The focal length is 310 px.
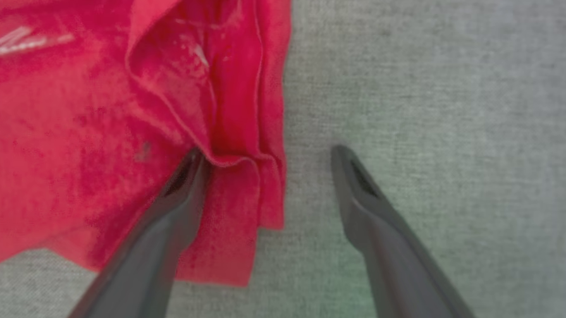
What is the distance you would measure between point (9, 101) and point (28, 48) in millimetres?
17

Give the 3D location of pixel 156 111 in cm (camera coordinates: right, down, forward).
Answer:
(-3.8, -1.4, 8.9)

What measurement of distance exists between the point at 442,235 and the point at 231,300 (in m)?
0.073

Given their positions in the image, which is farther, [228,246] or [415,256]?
[228,246]

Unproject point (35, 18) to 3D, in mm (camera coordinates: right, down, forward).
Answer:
(-71, -40, 81)

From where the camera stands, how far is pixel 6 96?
0.084 meters

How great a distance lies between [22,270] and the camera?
0.317ft

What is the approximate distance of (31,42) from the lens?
8.3 centimetres

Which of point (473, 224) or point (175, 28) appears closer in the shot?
point (175, 28)

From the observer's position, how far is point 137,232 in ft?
0.235

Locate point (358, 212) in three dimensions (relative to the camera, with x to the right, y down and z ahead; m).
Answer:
(0.020, 0.014, 0.083)

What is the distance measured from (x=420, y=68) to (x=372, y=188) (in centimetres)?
4.2

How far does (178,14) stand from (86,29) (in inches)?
1.07

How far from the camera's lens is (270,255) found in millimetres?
103

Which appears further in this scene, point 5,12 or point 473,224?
point 473,224

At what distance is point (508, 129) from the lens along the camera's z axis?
0.104 metres

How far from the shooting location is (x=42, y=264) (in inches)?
3.81

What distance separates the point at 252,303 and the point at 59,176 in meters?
0.072

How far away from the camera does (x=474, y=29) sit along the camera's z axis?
9.8 cm

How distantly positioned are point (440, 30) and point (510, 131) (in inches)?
1.60

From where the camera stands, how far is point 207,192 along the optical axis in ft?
0.314
